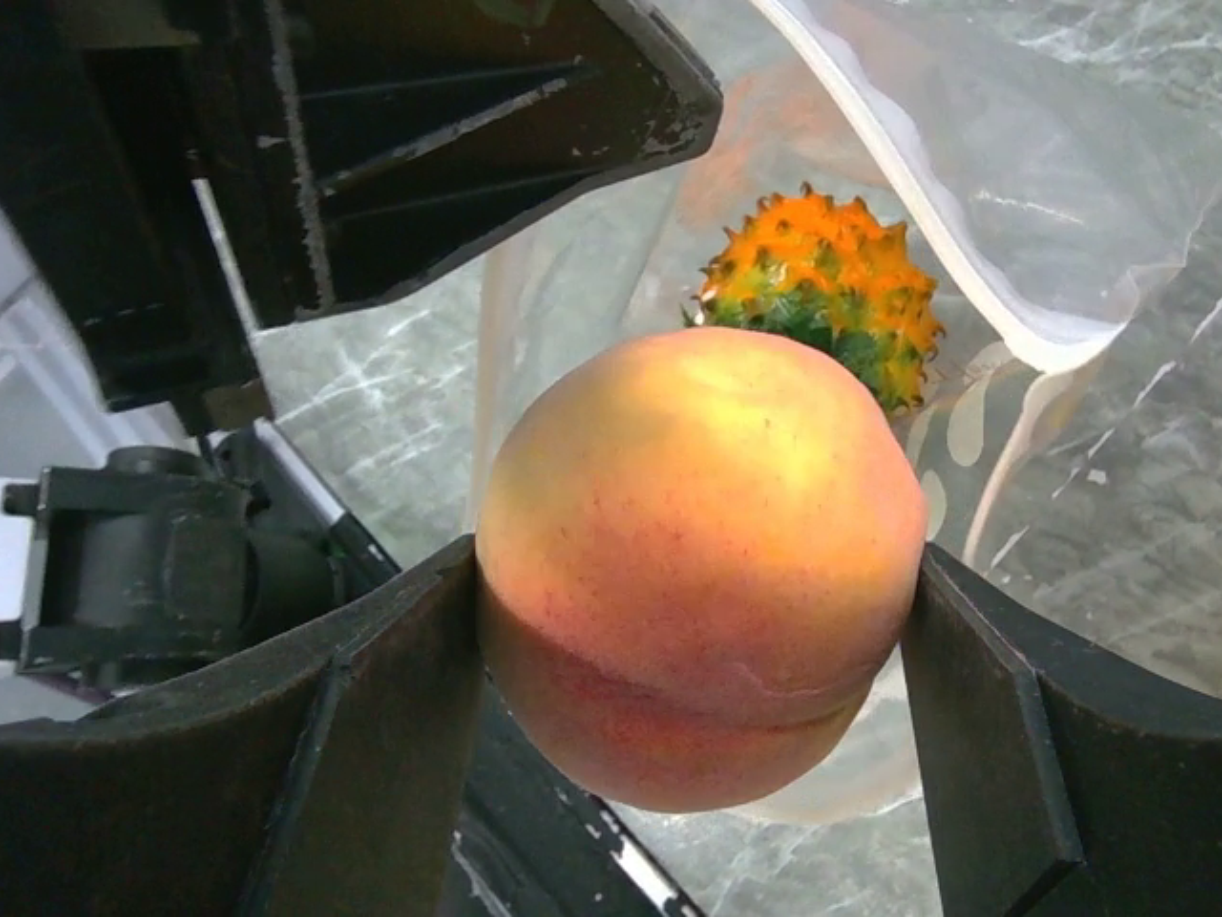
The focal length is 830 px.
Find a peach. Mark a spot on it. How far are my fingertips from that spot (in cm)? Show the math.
Where the fingertips would meet: at (704, 559), depth ~ 14.9 cm
Peach: at (701, 530), depth ~ 10.9 cm
Forward = object depth - fingertip depth = 10.9 - 14.9 = -4.0 cm
Right of the fingertips ~ 0.1 cm
Down from the fingertips ~ -0.9 cm
Distance = sqrt(forward**2 + right**2 + down**2) = sqrt((-4.0)**2 + 0.1**2 + (-0.9)**2) = 4.1 cm
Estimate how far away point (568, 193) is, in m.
0.142
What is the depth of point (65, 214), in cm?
7.7
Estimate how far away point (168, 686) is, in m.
0.084
